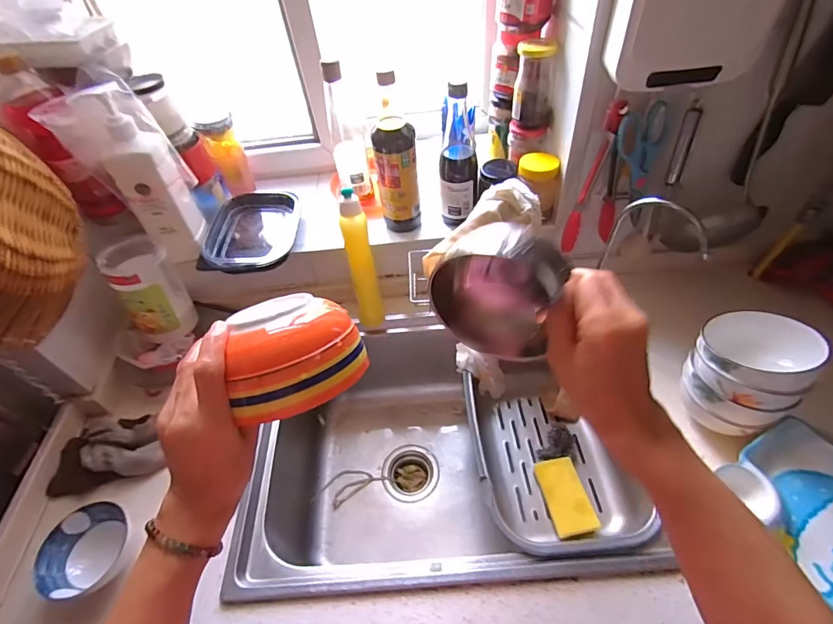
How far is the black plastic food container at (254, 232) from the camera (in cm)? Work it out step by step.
Endpoints: (206, 233), (297, 233)
Real size ≈ 17.0 cm
Size in the image = 297 - 206 = 91 px
Focal length ≈ 440 px
Depth = focal length · real size / size in the image = 440 · 17.0 / 91 = 82.2 cm
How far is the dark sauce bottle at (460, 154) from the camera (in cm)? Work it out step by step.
Endpoints: (457, 82), (456, 225)
Real size ≈ 24.0 cm
Size in the image = √((457 - 456)² + (225 - 82)²) = 143 px
Depth = focal length · real size / size in the image = 440 · 24.0 / 143 = 73.8 cm
